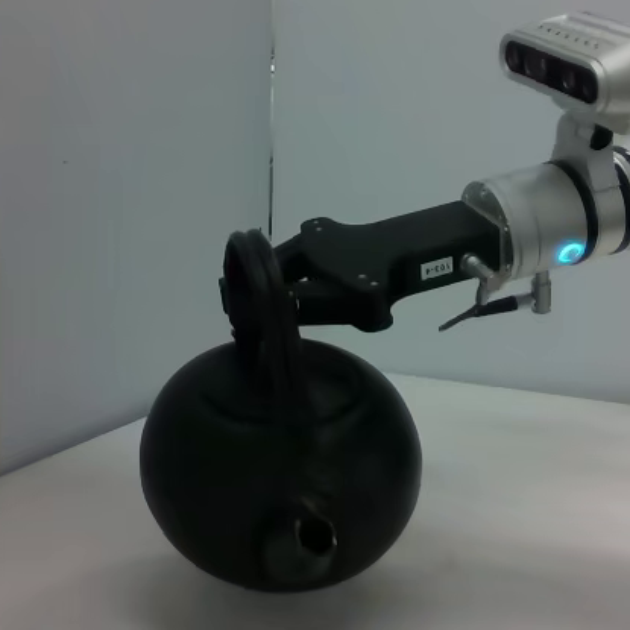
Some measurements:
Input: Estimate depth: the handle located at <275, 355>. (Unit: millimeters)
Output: 385 millimeters.
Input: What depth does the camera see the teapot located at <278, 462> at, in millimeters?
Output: 375 millimeters.
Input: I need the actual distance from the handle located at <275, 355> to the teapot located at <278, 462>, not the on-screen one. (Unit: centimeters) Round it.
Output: 4 centimeters.
